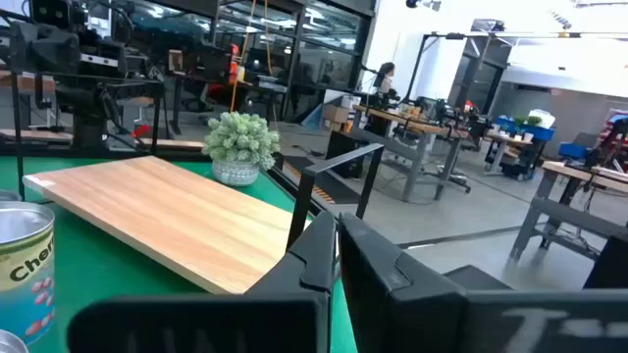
Q: Which should a helper touch first if told to work through the objects from left to right in this photo, the silver lid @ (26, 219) or the spiky plant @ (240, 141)?
A: the silver lid
Q: Would the silver lid have to move rightward in the picture to reach its centre?
A: yes
Q: Moving the spiky plant and the silver lid only sideways so that one eclipses the other as seen from the camera, which gets eclipsed, the spiky plant or the silver lid?
A: the spiky plant
Q: Switching sharp focus from the silver lid to the spiky plant, should the focus distance move farther or nearer?
A: farther
Q: Suppose you tipped the photo onto its side so its top edge faced right. Which of the silver lid or the spiky plant would sit nearer the left edge?
A: the silver lid
